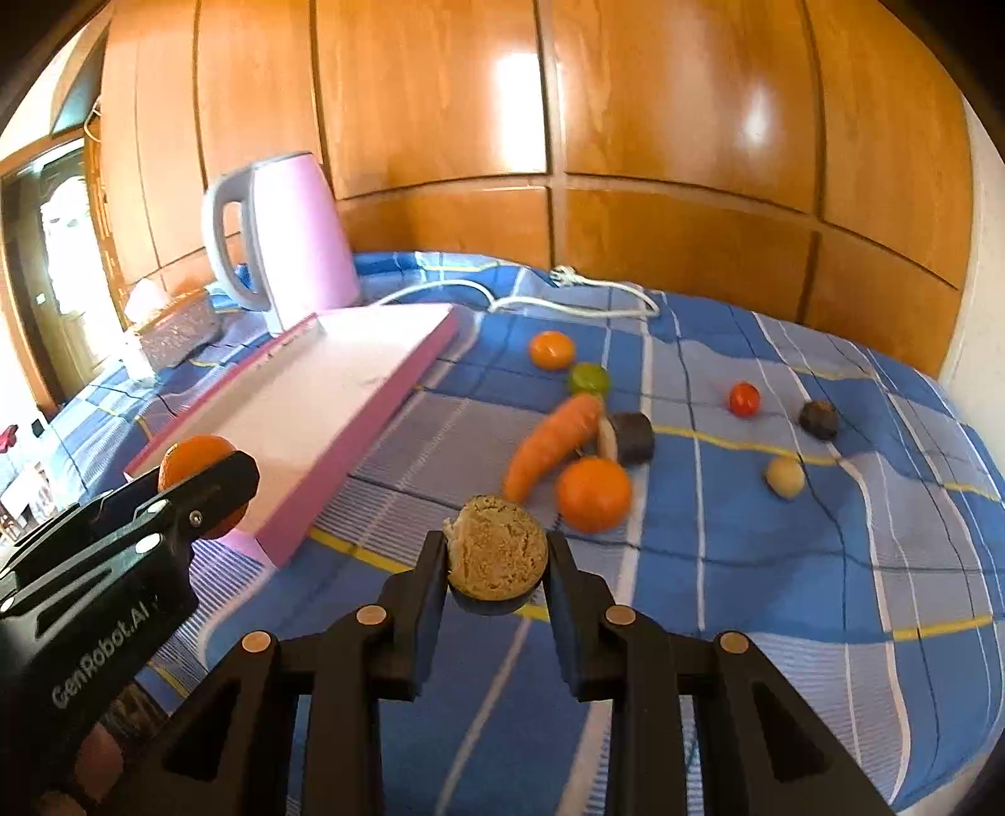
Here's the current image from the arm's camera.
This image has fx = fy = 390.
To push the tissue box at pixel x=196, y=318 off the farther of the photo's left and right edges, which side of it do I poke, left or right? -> left
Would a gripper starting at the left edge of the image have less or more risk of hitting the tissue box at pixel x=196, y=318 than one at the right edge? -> more
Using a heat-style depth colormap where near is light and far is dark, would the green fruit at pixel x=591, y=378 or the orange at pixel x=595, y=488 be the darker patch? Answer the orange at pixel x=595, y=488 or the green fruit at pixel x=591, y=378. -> the green fruit
